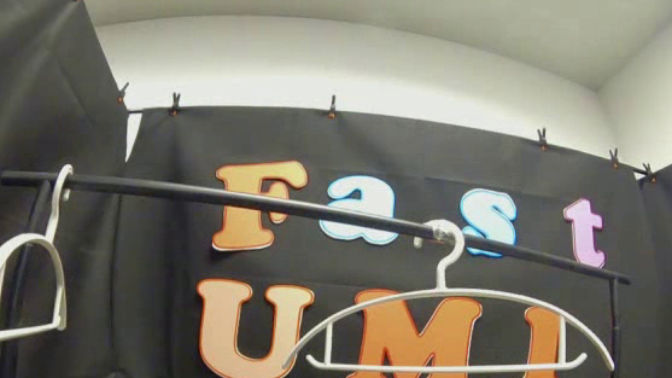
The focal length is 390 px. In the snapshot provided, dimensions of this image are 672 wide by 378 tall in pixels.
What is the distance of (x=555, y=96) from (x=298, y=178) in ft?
6.770

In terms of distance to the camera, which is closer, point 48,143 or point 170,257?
point 48,143

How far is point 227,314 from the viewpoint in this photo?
94.5 centimetres

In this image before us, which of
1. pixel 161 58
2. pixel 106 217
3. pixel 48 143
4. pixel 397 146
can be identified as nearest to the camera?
pixel 48 143

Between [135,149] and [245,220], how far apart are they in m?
0.538

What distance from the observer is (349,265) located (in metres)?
1.048

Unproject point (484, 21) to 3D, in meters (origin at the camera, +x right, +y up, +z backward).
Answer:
(0.943, 1.266, -2.115)

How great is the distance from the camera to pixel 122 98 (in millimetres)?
1146

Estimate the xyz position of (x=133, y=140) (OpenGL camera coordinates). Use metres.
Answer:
(-0.712, 0.235, -1.257)

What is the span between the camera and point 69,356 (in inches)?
26.52

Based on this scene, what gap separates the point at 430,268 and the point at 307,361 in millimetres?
457

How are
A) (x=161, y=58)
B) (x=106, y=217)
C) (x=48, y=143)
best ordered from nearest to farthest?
1. (x=48, y=143)
2. (x=106, y=217)
3. (x=161, y=58)

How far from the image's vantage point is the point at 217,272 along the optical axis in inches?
39.85

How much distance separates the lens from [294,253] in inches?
41.34

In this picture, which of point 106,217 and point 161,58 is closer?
point 106,217

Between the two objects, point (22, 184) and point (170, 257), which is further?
point (170, 257)

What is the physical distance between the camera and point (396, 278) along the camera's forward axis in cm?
104.1

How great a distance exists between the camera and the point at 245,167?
1.182 metres

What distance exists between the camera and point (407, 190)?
1194 millimetres

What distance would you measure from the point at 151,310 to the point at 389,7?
7.285 ft

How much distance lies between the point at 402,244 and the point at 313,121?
57.7 centimetres

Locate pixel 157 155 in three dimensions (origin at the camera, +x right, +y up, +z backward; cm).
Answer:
(-59.3, 15.6, -121.5)

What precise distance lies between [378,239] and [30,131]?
0.954 m
